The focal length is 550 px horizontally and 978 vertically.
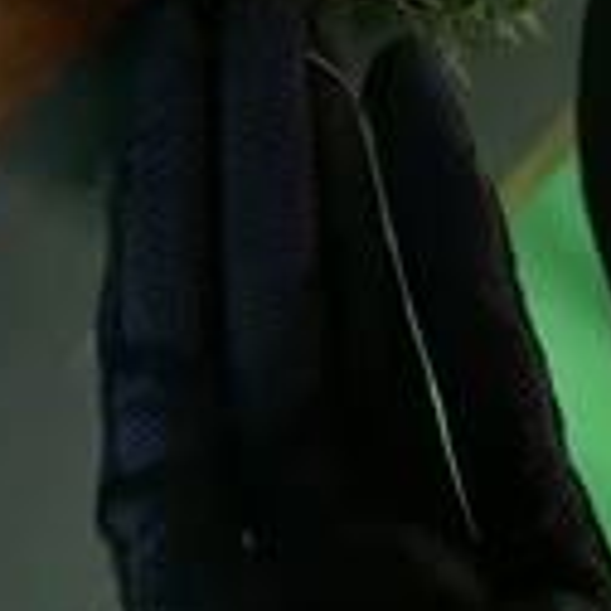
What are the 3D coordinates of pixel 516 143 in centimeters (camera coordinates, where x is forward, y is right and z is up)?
(32.2, 13.0, 5.7)

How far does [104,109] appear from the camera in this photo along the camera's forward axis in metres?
0.115

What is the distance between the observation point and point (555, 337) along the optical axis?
1.185 meters

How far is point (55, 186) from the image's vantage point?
0.393 feet

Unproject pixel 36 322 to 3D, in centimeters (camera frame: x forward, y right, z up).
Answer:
(14.3, -6.3, -0.2)

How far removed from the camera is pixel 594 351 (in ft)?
3.782

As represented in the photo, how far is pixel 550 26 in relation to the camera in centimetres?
24.1

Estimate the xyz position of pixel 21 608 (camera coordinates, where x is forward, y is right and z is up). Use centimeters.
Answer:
(25.4, -11.5, -7.0)

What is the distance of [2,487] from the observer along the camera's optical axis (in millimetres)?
182

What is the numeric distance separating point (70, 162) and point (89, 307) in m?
0.040

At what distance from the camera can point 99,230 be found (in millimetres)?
137

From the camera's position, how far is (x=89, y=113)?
11.4cm

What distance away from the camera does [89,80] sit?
0.354ft
